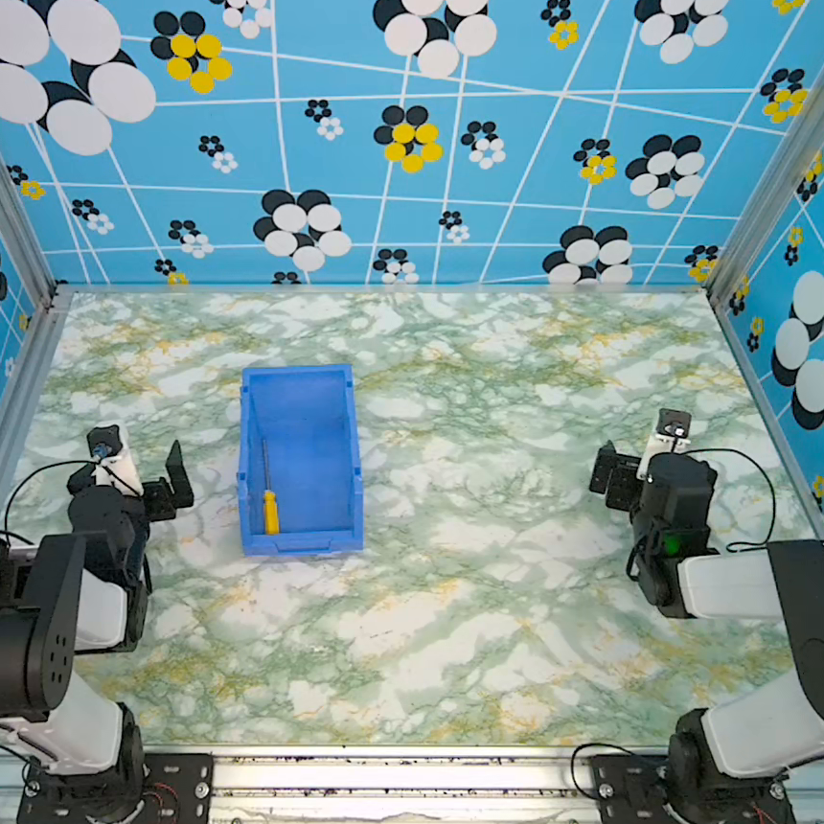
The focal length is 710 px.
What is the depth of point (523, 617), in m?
0.870
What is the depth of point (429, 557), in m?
0.920
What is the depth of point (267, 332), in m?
1.172
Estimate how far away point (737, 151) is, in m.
1.052
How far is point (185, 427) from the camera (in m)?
1.046
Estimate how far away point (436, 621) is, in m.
0.867
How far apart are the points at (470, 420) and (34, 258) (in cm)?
77.0
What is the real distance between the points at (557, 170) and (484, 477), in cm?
48.2
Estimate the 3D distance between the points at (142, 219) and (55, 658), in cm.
81.3
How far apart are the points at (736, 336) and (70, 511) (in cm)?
109.6
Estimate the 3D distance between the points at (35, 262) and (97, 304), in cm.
12.2
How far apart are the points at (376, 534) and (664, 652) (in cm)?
37.2
